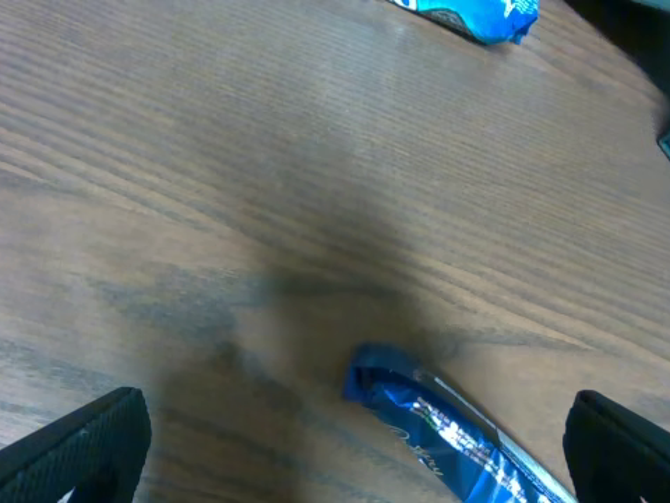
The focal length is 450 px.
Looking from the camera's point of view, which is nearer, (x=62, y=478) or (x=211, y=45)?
(x=62, y=478)

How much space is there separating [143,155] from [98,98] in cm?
3.8

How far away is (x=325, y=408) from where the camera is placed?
190 millimetres

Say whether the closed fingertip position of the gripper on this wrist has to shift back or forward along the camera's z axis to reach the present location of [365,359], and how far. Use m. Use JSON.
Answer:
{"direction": "forward", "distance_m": 0.097}

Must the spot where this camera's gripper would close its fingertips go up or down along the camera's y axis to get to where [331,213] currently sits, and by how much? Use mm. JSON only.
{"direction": "up", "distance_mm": 53}

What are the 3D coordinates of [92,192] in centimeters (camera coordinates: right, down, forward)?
(-10.7, -2.6, 20.4)

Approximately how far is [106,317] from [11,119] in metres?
0.104

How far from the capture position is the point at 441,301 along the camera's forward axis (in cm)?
21.8

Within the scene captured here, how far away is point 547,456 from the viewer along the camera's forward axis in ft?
0.658

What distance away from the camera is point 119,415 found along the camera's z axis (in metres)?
0.087

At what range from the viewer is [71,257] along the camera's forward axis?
192 mm

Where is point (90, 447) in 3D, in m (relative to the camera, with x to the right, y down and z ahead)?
(-0.042, 0.033, 0.078)

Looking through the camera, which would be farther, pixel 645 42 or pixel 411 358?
pixel 645 42

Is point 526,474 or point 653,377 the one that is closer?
point 526,474

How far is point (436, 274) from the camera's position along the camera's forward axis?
223mm

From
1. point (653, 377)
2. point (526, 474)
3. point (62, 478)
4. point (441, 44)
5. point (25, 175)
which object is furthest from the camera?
point (441, 44)

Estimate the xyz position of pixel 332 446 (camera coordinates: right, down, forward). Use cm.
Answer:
(-0.1, 8.0, 18.5)

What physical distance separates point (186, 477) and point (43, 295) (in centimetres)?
9.2

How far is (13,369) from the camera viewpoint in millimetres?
174

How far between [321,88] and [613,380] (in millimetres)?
215

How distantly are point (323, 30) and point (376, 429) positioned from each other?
0.723 ft

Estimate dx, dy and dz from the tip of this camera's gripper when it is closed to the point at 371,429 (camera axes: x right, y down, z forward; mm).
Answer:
(13, 41, 95)

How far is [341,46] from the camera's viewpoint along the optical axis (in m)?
0.264

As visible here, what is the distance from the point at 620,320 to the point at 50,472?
255 millimetres

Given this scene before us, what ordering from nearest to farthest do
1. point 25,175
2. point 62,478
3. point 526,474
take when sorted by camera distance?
point 62,478, point 526,474, point 25,175

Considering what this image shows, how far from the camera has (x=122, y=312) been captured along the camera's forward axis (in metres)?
0.189

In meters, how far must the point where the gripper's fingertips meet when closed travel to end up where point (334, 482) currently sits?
0.103
